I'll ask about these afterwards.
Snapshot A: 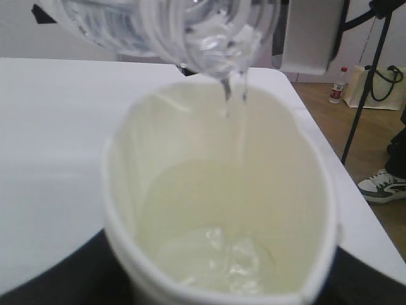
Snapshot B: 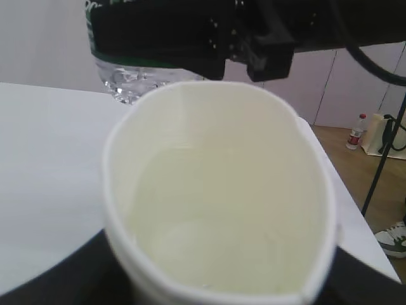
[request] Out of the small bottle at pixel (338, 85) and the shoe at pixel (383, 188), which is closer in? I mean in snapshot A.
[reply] shoe
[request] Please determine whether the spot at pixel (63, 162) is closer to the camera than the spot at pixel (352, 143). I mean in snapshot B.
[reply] Yep
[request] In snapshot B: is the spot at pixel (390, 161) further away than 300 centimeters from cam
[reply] Nope
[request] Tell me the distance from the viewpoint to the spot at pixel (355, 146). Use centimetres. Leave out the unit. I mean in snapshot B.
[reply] 184.8
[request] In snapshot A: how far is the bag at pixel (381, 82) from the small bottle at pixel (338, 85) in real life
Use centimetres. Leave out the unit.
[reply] 21.9
